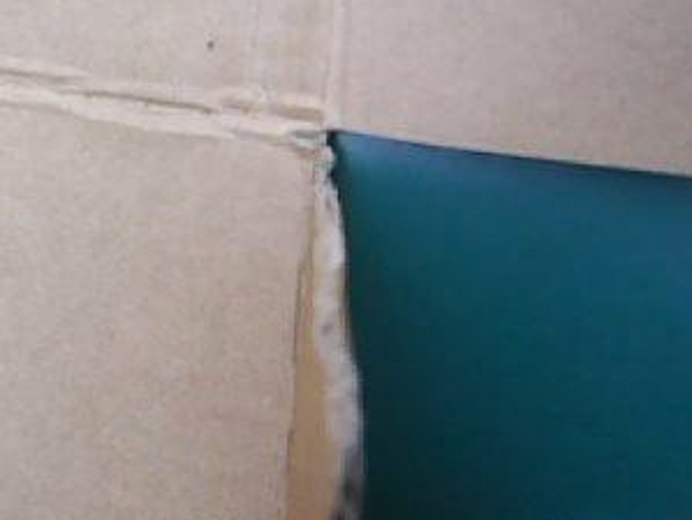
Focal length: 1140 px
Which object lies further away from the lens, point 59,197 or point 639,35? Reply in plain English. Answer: Point 59,197, I'd say.
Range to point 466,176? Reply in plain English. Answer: About 147 mm from the camera.
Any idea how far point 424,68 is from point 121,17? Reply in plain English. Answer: I'd say 42 mm.
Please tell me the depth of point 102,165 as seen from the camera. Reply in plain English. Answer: It's about 161 mm away.
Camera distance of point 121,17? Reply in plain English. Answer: Roughly 157 mm from the viewpoint.
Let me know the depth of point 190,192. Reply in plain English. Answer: Roughly 158 mm from the viewpoint.
